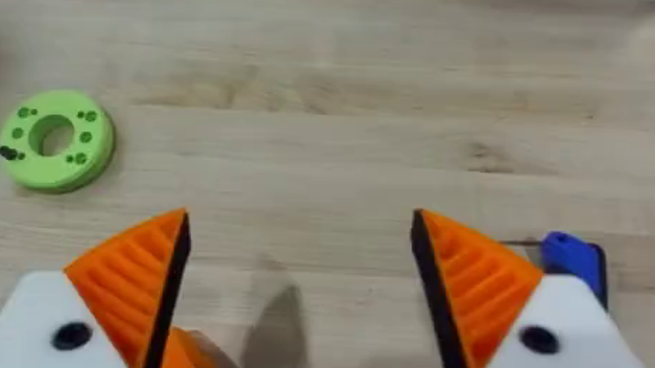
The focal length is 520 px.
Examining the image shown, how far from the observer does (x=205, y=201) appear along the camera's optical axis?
0.417m

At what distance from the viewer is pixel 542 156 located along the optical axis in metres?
0.442

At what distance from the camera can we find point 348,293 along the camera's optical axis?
39.6 centimetres

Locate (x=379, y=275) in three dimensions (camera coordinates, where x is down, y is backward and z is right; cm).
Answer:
(7.1, -40.2, 4.0)

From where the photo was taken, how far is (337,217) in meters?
0.417

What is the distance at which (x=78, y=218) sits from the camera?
1.334ft

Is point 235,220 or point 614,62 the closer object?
point 235,220

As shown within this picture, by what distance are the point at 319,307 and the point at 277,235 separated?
6.5cm

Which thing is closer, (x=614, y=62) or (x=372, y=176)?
(x=372, y=176)

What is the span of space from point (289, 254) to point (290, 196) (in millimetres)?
48

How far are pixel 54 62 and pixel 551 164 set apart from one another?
44.2 cm

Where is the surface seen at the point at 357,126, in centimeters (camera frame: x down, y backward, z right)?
(-4.9, -44.5, 2.5)

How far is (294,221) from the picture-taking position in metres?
0.414

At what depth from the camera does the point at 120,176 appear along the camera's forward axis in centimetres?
42.1

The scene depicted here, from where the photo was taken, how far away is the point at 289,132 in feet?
1.448

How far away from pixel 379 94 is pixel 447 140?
0.233ft

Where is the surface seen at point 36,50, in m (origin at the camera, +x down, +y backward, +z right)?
(-0.123, -0.460, -0.268)

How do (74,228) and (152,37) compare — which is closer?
(74,228)

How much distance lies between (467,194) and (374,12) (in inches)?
7.56

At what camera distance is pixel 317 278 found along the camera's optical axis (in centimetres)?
39.9

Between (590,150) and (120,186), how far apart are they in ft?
1.283
